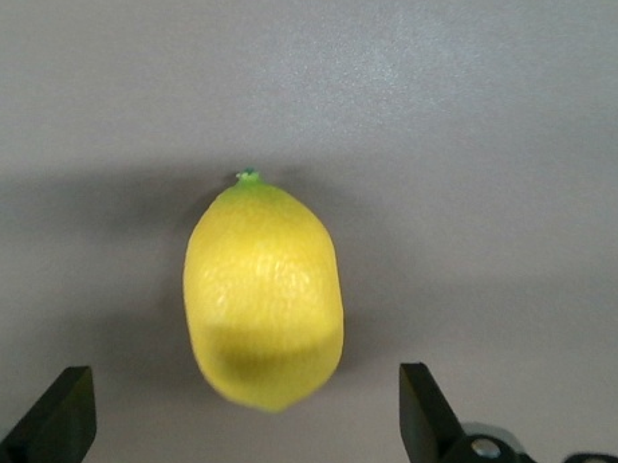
width of the lemon = 2.1 inches.
real length of the lemon = 3.6 inches.
the lemon depth = 6.6 inches.
